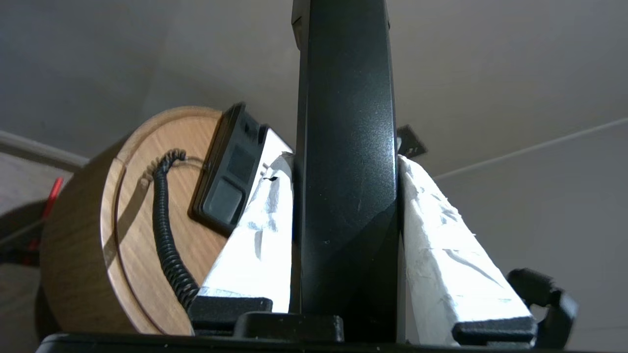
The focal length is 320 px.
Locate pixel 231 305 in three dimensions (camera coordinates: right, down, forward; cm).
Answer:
(-1.7, 2.4, 6.2)

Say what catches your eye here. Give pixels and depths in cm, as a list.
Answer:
- glossy black phone handset (346, 147): 10.2 cm

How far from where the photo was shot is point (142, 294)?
13.86 inches

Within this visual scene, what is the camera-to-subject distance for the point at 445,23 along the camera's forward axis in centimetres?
53.2

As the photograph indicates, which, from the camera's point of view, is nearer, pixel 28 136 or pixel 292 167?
pixel 292 167

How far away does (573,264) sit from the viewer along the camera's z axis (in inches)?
30.44

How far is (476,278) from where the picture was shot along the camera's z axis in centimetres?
6.6

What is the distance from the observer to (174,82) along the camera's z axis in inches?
22.73

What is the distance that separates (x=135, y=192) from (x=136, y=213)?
0.97 inches

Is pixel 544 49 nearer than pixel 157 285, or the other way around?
pixel 157 285

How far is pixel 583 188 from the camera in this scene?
803mm

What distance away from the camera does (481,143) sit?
880 millimetres

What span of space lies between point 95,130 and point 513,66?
2.832 ft

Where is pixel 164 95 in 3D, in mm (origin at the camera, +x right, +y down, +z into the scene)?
(-289, -160, 604)

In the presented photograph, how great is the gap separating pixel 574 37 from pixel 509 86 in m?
0.130

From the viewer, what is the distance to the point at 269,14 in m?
0.481

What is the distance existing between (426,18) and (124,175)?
0.502 m

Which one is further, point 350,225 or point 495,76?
point 495,76
